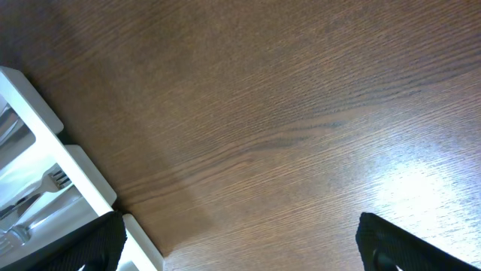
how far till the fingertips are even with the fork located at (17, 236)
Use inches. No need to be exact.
7in.

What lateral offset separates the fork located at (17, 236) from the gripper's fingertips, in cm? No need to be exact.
Should be 30cm to the left.

